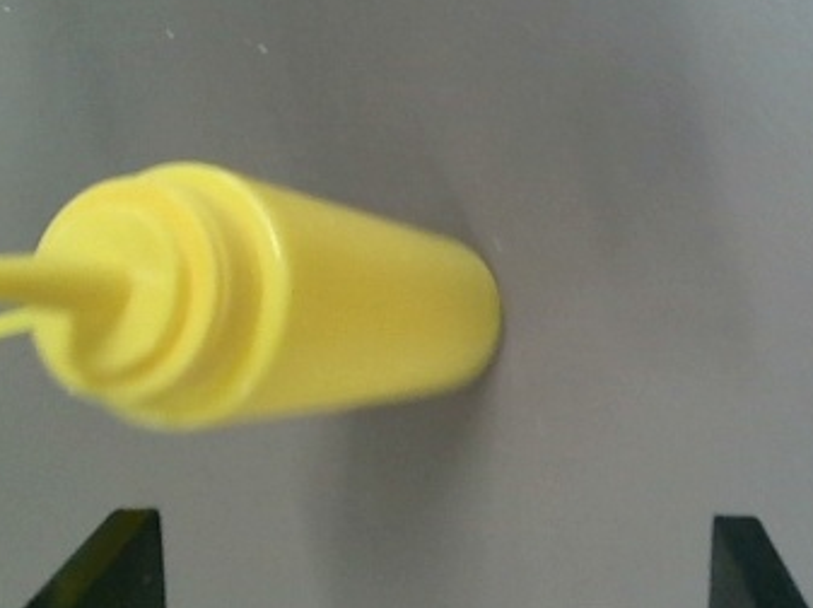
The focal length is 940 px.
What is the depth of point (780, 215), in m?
0.27
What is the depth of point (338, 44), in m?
0.32
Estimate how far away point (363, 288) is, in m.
0.19
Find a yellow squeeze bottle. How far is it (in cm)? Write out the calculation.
Position in the image: (194, 295)
Endpoints: (160, 167), (160, 428)
Apparent size = 428 - 167 = 261 px
True size ≈ 4.4 cm
Distance = focal length * true size / apparent size = 940 * 4.4 / 261 = 15.8 cm
